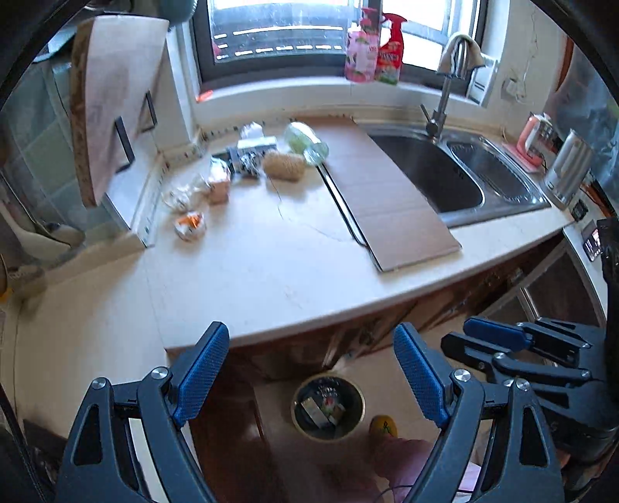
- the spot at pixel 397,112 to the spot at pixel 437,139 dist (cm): 15.9
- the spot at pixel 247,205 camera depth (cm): 39.8
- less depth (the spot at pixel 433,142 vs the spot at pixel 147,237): spot at pixel 147,237
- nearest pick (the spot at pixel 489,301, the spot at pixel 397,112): spot at pixel 397,112
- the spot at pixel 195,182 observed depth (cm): 38.5
